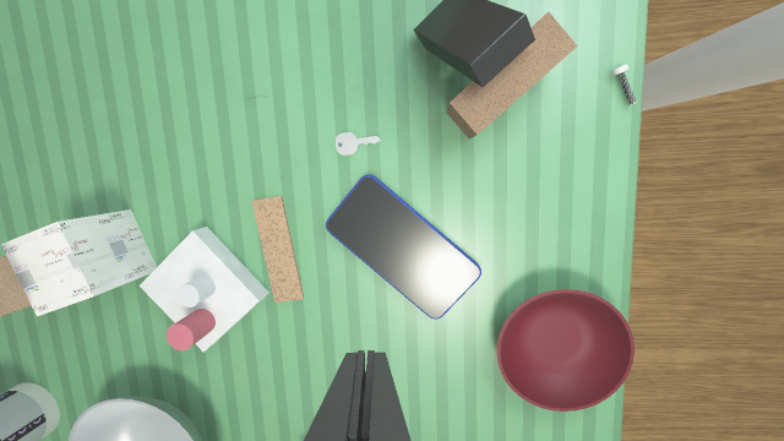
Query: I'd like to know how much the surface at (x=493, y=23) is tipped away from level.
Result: 48°
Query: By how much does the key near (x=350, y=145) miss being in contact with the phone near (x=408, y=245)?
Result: 2 cm
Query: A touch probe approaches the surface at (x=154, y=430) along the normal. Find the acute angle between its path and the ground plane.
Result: 90°
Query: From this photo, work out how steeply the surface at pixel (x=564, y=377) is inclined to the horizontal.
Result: 37°
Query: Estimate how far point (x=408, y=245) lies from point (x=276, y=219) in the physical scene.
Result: 13 cm
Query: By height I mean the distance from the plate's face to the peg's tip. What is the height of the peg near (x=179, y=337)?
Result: 3 cm
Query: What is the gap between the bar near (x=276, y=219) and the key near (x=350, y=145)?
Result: 7 cm
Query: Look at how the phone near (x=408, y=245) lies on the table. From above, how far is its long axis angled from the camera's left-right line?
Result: 40°
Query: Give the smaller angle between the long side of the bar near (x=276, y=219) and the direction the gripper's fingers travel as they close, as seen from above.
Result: 81°
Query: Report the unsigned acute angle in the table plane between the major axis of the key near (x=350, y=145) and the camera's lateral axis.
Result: 7°
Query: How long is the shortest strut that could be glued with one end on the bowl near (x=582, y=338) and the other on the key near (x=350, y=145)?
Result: 19 cm
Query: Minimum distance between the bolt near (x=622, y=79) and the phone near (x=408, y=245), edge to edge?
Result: 18 cm
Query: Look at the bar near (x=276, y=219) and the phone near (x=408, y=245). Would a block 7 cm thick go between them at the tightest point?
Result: no
